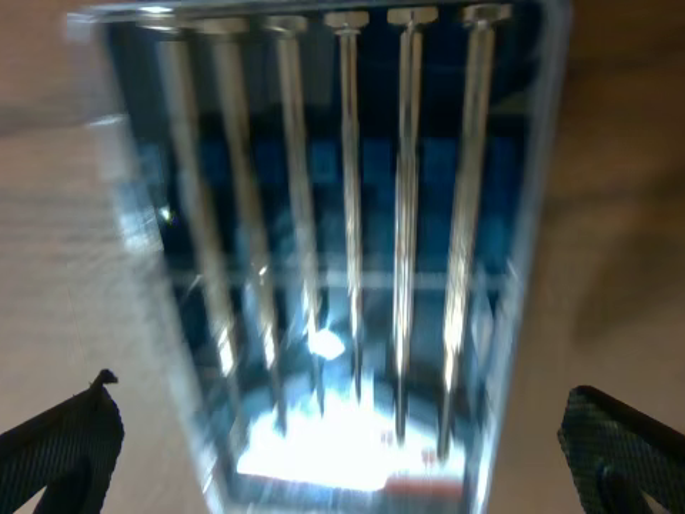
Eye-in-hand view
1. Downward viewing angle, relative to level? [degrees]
59 deg
